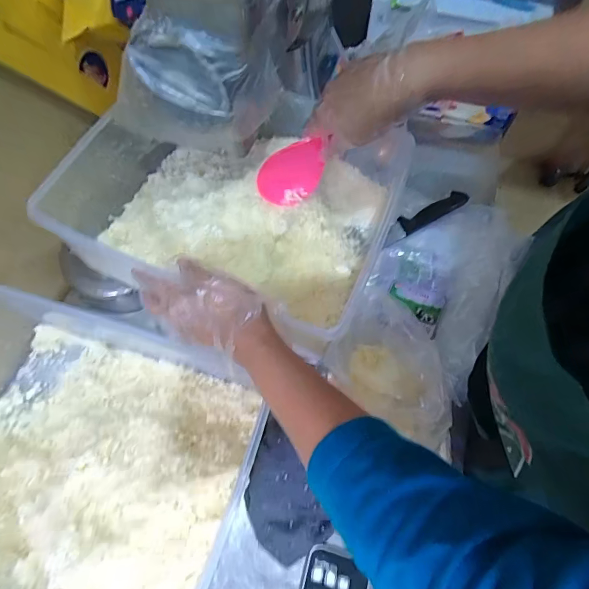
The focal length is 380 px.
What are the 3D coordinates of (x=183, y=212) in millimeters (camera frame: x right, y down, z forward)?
(-136, -101, 470)

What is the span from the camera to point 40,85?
435 millimetres

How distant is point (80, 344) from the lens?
52.5 centimetres

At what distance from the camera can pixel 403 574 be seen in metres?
0.203

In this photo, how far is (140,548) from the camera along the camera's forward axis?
0.351 meters

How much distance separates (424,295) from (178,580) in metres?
0.443

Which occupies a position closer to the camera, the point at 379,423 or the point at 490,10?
the point at 379,423

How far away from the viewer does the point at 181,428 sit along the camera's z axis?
423 millimetres

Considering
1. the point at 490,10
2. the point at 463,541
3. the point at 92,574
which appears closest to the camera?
the point at 463,541

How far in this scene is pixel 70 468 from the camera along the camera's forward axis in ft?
1.319

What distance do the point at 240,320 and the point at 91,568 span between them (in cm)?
26.3

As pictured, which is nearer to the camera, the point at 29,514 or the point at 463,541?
the point at 463,541

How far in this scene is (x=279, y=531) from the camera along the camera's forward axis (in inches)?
16.71

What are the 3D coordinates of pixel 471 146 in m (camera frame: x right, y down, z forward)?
(0.344, -0.288, 0.743)

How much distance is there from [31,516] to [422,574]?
0.396 m

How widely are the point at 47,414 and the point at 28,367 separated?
77 mm

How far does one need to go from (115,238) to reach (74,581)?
14.48 inches

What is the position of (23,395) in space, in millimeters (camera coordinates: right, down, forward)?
(-357, 134, 503)

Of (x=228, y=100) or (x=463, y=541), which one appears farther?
(x=228, y=100)

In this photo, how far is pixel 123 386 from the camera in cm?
48.3

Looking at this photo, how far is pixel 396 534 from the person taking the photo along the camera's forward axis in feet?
0.697

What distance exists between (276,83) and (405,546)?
17.56 inches

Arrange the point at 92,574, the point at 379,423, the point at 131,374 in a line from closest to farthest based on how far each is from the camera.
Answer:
1. the point at 379,423
2. the point at 92,574
3. the point at 131,374
